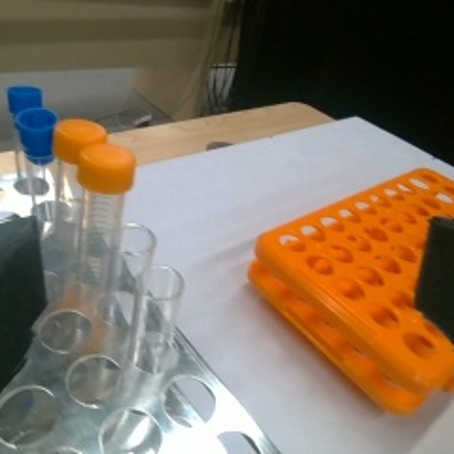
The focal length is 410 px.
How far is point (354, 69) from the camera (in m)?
1.247
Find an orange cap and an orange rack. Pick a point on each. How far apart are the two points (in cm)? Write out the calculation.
Orange cap: pixel (80, 133), depth ≈ 16.1 cm
Orange rack: pixel (333, 271), depth ≈ 24.8 cm
Offset in the image plane ≈ 14.5 cm
Depth offset = 24.8 − 16.1 = 8.7 cm
Total distance = √(offset in the image plane² + depth offset²) = √(14.5² + 8.7²) = 16.9 cm
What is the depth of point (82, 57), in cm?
154.8
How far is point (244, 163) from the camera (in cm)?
43.7
